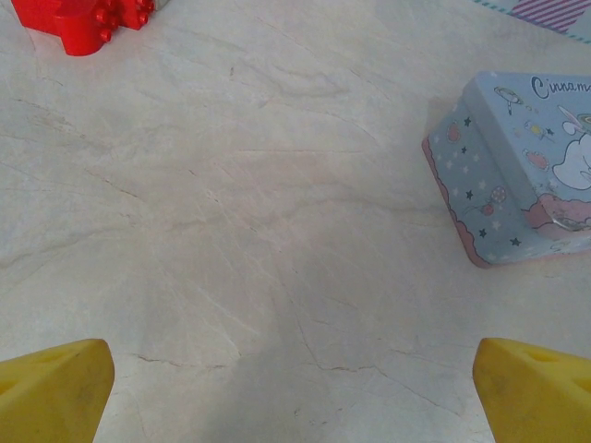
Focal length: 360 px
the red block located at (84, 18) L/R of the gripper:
Left
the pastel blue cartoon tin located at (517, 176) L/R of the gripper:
Right
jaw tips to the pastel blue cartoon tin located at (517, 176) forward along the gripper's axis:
15 cm
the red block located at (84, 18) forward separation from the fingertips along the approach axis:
23 cm
